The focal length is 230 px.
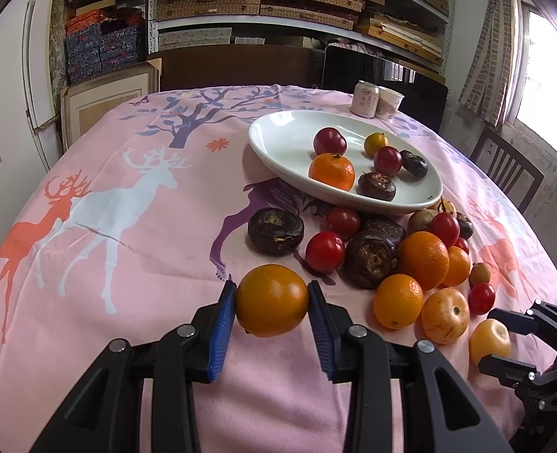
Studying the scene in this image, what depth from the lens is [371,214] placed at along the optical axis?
0.198 meters

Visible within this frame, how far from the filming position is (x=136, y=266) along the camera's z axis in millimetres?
149

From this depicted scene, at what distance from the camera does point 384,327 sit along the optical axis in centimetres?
13.8

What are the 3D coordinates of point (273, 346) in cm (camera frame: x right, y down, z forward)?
(-0.2, 7.2, 12.5)

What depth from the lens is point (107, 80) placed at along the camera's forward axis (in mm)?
785

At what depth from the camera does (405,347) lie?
71mm

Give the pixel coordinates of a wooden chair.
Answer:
[508,171]

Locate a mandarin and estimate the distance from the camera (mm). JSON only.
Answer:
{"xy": [332, 171], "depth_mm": 198}

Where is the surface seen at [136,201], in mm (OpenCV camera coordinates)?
(-140, -25, 198)

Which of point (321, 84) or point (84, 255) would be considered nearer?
point (84, 255)

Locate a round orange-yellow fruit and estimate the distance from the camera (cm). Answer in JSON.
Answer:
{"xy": [271, 301], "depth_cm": 10.2}

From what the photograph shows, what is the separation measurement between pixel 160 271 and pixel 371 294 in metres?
0.156

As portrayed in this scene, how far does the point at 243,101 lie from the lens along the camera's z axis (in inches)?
19.17

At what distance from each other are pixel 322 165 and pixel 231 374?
0.582 feet

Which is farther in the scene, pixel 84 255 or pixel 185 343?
pixel 84 255

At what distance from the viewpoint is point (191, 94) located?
50.3cm

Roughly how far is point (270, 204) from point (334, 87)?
1167 mm

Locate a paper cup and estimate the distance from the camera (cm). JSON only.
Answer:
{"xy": [389, 103], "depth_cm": 47.9}

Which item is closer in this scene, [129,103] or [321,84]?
[129,103]

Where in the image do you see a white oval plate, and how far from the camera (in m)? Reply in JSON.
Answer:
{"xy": [278, 133], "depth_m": 0.307}

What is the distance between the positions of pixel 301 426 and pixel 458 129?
187.5 cm

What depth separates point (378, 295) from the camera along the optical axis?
0.449 feet
